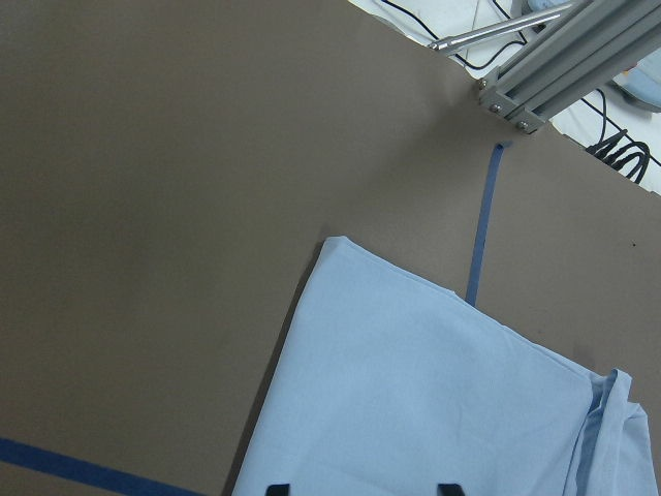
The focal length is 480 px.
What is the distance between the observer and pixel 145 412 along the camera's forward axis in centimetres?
26.8

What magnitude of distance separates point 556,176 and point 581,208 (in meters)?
0.041

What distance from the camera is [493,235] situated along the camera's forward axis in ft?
1.355

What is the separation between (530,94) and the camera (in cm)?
42.0

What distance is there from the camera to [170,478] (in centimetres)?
26.3

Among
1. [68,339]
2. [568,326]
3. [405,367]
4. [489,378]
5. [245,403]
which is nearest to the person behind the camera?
[68,339]

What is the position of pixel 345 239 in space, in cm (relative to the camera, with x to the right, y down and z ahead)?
(1.1, -0.9, 35.2)

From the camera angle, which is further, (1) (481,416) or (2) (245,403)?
(1) (481,416)

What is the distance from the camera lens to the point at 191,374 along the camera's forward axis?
0.283 m

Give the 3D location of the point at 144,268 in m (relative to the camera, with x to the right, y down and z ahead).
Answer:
(-0.113, 0.010, 0.289)

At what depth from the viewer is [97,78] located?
31.1 cm

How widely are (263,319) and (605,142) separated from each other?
0.452 meters

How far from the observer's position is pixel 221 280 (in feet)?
1.005

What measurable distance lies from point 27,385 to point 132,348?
0.175ft

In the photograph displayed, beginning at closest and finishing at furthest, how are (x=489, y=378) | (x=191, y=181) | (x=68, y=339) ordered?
(x=68, y=339) → (x=191, y=181) → (x=489, y=378)

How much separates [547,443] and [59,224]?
0.378 m

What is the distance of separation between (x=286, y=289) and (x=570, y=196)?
312 mm

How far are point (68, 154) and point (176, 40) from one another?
115mm

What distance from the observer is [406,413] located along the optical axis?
13.06 inches

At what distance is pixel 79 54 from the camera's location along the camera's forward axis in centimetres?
31.0

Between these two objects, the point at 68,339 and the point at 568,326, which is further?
the point at 568,326

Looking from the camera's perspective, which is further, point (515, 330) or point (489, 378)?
point (515, 330)

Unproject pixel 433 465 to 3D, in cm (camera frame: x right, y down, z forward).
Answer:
(7.0, 14.7, 32.9)
